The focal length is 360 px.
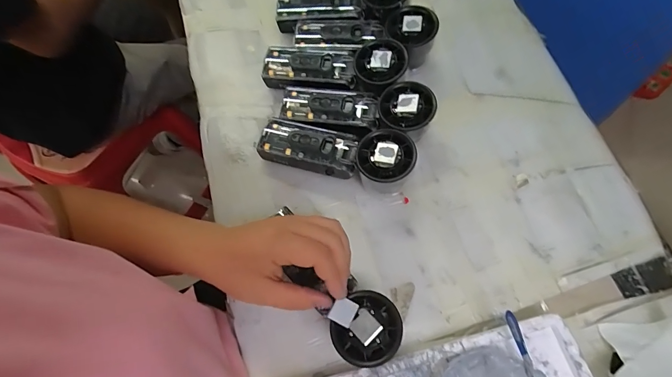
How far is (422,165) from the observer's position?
15.51 inches

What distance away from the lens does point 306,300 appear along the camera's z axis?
293 millimetres

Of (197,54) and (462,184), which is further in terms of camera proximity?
(197,54)

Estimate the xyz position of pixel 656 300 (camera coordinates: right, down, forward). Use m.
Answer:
(0.311, 0.109, 0.349)

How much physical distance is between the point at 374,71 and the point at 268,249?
0.228 m

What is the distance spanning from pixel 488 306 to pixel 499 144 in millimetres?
179

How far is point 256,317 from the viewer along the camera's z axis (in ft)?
1.148

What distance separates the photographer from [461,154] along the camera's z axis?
1.322ft

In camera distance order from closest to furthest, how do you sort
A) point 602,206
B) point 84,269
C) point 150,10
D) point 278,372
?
point 84,269 → point 278,372 → point 602,206 → point 150,10

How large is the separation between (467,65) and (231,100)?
0.963 ft

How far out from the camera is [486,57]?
453 mm

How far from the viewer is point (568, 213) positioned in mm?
380

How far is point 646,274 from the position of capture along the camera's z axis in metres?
0.359

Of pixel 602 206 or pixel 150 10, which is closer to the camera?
pixel 602 206

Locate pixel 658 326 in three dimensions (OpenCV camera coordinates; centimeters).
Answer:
(29.9, 12.8, 33.4)

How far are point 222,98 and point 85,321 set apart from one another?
0.297 m

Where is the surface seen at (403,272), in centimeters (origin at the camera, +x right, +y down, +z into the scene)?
(6.8, 8.5, 36.2)

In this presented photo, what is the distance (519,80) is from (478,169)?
0.136 m

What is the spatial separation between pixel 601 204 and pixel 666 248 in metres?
0.074

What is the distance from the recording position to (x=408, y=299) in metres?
0.352

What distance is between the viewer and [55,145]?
2.314 feet

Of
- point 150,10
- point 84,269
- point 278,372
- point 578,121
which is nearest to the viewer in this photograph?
point 84,269

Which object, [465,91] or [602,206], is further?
[465,91]
